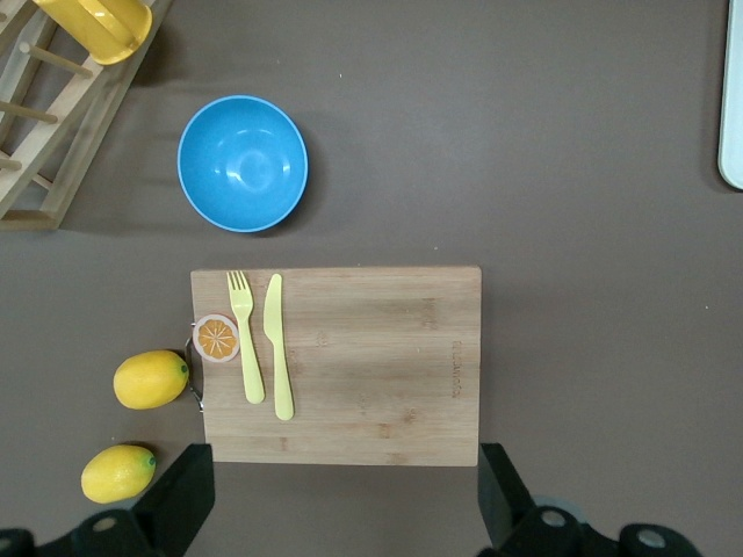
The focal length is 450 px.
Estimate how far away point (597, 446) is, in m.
0.531
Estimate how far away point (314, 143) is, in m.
0.501
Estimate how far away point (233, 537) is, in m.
0.585
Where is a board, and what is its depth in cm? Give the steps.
Location: (372, 366)
Edges: (202, 366), (480, 366)
Size in the image = 480 - 202 = 278 px
Real size ≈ 32.6 cm
Distance from the camera = focal length × real size / size in the image = 450 × 32.6 / 278 = 52.8 cm
